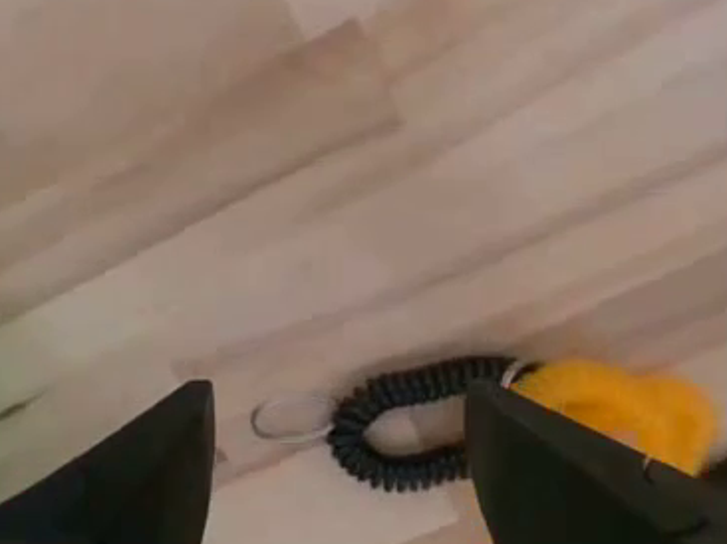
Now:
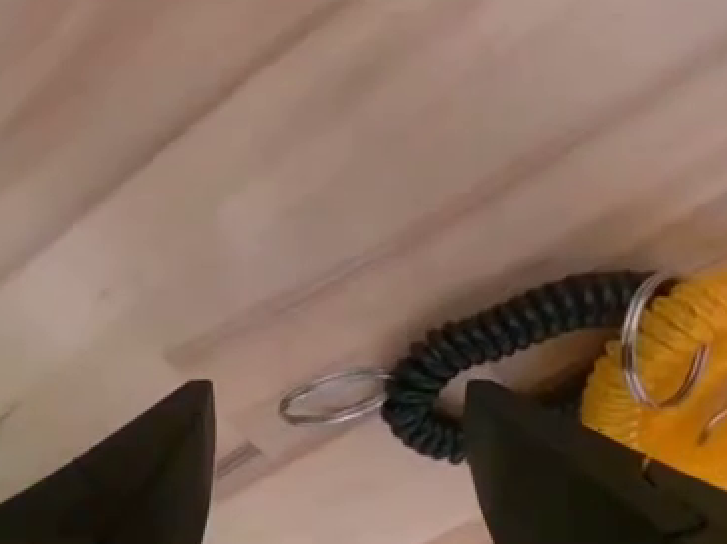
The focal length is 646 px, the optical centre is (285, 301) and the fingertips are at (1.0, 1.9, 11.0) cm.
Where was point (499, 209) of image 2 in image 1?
[435, 293]
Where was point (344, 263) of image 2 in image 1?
[317, 317]
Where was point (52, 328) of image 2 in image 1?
[93, 331]
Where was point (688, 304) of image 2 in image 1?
[546, 381]
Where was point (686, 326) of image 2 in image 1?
[543, 396]
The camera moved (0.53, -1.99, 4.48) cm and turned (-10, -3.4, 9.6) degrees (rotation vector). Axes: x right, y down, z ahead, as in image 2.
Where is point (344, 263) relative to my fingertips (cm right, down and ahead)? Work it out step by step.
Same point in image 1: (317, 317)
Lens distortion: small
With the camera's turn undone = (317, 317) rotated by (10, 3.4, -9.6) degrees = (349, 195)
Disparity in y = 195 - 263 = -68 px
Pixels from centre = 195 - 301 = -106 px
Depth = (focal length * move down - pixels from centre * move ahead) / disparity = (646 * (-1.99) - (-106) * 4.48) / (-68) = (-1285.54 - (-474.88)) / (-68) = -810.66 / (-68) = 11.9 cm
Right of the camera = (x - centre x) * depth / focal length = (344 - 285) * 11.9 / 646 = 1.1 cm
Down from the camera = (y - centre y) * depth / focal length = (263 - 301) * 11.9 / 646 = -0.7 cm
Offset = (right, down, depth) - fingertips = (1.1, -0.7, 11.9) - (1.0, 1.9, 11.0) = (0.1, -2.6, 0.9) cm
If I closed now, would that point be between the fingertips? no
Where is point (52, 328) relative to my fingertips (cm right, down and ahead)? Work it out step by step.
Same point in image 1: (93, 331)
Lens distortion: small
With the camera's turn undone = (93, 331) rotated by (10, 3.4, -9.6) degrees = (132, 247)
Disparity in y = 247 - 328 = -81 px
Pixels from centre = 247 - 301 = -54 px
Depth = (focal length * move down - pixels from centre * move ahead) / disparity = (646 * (-1.99) - (-54) * 4.48) / (-81) = (-1285.54 - (-241.92)) / (-81) = -1043.62 / (-81) = 12.9 cm
Right of the camera = (x - centre x) * depth / focal length = (52 - 285) * 12.9 / 646 = -4.7 cm
Down from the camera = (y - centre y) * depth / focal length = (328 - 301) * 12.9 / 646 = 0.5 cm
Offset = (right, down, depth) - fingertips = (-4.7, 0.5, 12.9) - (1.0, 1.9, 11.0) = (-5.7, -1.4, 1.9) cm
If I closed now, would that point be between the fingertips? no
